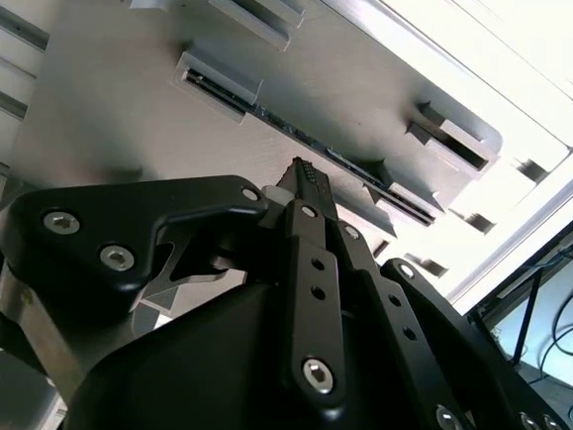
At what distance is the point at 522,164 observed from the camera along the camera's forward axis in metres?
0.218

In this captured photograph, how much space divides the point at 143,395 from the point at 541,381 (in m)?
1.873

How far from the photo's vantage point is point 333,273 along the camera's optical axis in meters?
0.097

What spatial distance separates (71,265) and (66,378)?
20 millimetres

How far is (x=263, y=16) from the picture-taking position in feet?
0.511

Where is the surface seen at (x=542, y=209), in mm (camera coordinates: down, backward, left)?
(-3, -231, -150)

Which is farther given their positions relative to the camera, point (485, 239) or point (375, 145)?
point (485, 239)

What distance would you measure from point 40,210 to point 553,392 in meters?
1.966

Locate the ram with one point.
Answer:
[356,165]

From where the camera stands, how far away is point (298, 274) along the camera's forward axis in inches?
3.51

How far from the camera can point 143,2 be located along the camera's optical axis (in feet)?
0.481

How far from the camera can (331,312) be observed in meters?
0.083

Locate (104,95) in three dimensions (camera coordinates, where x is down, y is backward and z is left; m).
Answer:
(-0.059, -0.189, 0.090)

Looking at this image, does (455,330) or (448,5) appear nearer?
(455,330)

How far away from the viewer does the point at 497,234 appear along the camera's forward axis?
0.784 ft

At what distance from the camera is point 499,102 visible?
0.198 m

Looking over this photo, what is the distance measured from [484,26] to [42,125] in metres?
0.221

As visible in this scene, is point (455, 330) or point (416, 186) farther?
point (416, 186)
